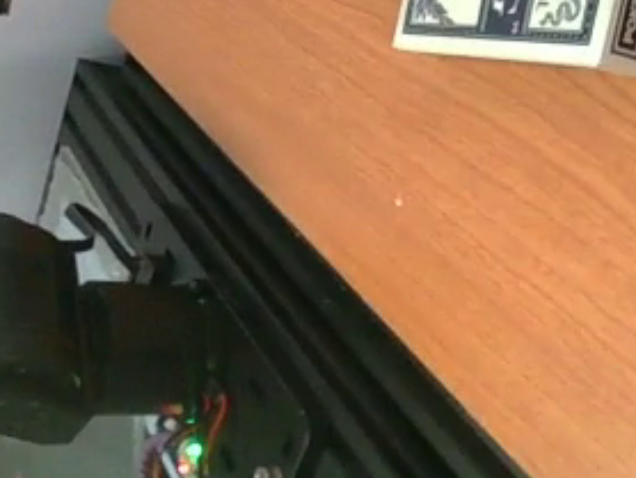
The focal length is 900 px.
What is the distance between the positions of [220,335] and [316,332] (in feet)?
0.154

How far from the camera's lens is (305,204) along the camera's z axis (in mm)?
383

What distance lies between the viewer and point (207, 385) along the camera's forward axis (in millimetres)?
414

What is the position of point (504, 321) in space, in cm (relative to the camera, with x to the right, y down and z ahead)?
(5.8, 2.6, 28.7)

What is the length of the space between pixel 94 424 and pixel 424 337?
316 mm

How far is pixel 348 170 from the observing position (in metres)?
0.359

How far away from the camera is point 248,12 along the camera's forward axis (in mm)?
437

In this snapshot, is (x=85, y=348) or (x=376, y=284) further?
(x=85, y=348)

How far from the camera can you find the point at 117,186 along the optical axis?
0.563 metres

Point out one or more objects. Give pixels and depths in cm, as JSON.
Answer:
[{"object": "black frame rail", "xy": [355, 355], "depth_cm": 37.5}]

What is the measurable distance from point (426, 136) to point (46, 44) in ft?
1.307

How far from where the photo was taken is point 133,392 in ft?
1.297

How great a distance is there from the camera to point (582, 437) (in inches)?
10.25

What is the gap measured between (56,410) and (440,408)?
6.02 inches

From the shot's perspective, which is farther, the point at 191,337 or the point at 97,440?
the point at 97,440

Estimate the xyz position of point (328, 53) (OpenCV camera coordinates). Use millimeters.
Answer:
(4, -78, 378)

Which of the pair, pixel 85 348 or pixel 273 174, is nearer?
pixel 85 348

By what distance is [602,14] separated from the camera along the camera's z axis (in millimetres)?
242
